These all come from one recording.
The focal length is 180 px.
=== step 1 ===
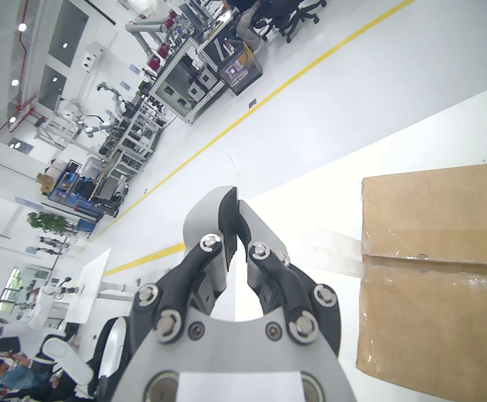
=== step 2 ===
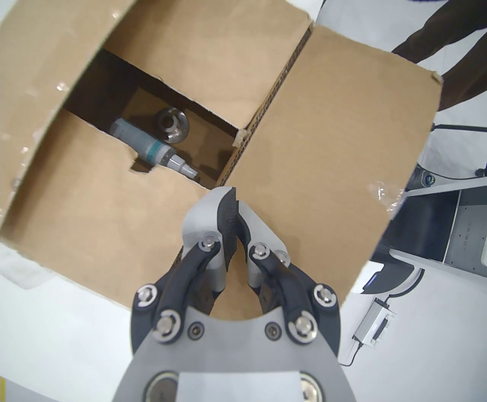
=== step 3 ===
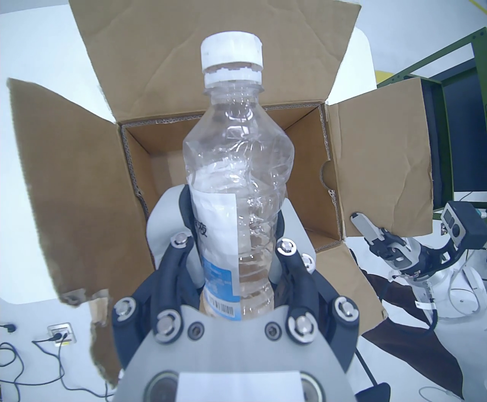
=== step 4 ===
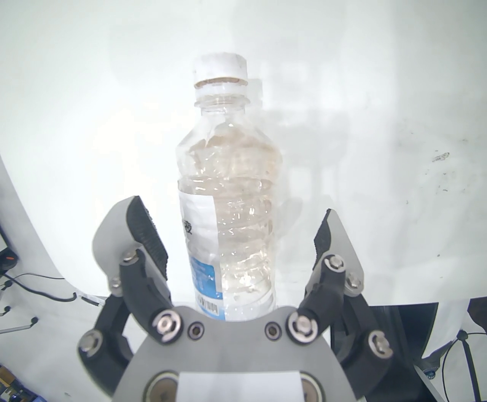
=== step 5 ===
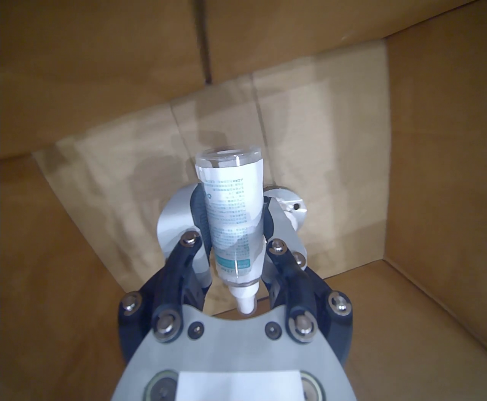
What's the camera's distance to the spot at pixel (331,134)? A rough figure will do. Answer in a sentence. From the lens, the spot at pixel (331,134) is about 16 centimeters away.
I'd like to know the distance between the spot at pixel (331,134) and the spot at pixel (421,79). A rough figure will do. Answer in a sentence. The real-world distance between the spot at pixel (331,134) and the spot at pixel (421,79) is approximately 7 centimeters.
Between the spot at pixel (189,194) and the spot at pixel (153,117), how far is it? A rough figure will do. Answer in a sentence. The distance of the spot at pixel (153,117) from the spot at pixel (189,194) is about 8 centimeters.
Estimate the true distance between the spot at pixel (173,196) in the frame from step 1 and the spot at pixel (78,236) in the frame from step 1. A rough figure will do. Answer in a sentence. A straight line from the spot at pixel (173,196) in the frame from step 1 to the spot at pixel (78,236) in the frame from step 1 would be 488 centimeters long.
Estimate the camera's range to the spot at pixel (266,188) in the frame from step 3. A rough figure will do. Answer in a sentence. The spot at pixel (266,188) in the frame from step 3 lies at roughly 9 centimeters from the camera.
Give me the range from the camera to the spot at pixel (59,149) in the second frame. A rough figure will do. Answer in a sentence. Looking through the camera, the spot at pixel (59,149) in the second frame is about 13 centimeters away.
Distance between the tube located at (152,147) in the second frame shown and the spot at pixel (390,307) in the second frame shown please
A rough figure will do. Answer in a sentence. The 3D distance between the tube located at (152,147) in the second frame shown and the spot at pixel (390,307) in the second frame shown comes to 147 centimeters.
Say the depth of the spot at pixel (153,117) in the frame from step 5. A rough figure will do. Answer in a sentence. The distance from the camera to the spot at pixel (153,117) in the frame from step 5 is 14 centimeters.
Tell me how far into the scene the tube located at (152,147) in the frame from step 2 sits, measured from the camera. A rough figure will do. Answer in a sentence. In camera coordinates, the tube located at (152,147) in the frame from step 2 has a depth of 25 centimeters.
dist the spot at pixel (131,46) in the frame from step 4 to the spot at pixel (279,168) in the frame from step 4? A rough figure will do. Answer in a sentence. Between the spot at pixel (131,46) in the frame from step 4 and the spot at pixel (279,168) in the frame from step 4, the distance is 15 centimeters.
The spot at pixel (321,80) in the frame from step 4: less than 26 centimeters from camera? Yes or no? Yes.
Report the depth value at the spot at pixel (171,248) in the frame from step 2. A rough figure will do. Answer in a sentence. From the lens, the spot at pixel (171,248) in the frame from step 2 is about 15 centimeters away.
